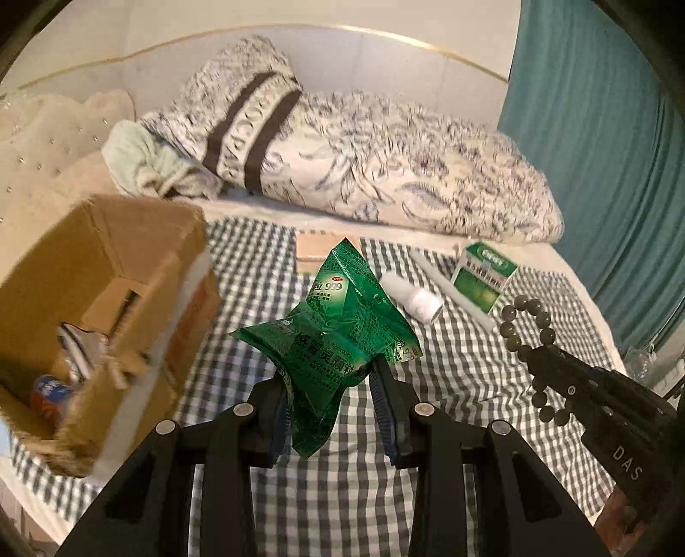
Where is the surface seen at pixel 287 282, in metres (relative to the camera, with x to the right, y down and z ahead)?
(-0.067, -0.015, 0.383)

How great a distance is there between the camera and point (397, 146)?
1.616 ft

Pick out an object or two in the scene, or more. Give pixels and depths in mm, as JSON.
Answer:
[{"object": "open cardboard box", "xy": [107, 274], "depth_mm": 299}, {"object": "grey-and-white checked sheet", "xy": [492, 377], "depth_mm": 301}, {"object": "floral-patterned pillow", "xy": [385, 172], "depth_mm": 479}, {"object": "crumpled green medicine sachet", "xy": [338, 343], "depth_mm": 103}]

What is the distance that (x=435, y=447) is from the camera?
6.0 centimetres

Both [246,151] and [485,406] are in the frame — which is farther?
[246,151]

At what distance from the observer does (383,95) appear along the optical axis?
1.991 ft

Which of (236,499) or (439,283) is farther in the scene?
(439,283)

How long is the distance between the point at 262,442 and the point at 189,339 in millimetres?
216

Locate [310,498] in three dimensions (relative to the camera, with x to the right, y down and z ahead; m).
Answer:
(-0.020, 0.183, 0.183)

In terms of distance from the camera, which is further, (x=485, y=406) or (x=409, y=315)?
(x=409, y=315)

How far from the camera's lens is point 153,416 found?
0.530ft

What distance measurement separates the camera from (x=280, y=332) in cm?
10.2

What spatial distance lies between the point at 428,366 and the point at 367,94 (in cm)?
75.1

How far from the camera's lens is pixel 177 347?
0.211 m

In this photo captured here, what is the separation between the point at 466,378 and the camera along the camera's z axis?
0.301m

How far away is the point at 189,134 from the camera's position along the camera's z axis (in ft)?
1.356

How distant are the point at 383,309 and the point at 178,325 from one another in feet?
0.614

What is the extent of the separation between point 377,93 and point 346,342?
2.667 ft
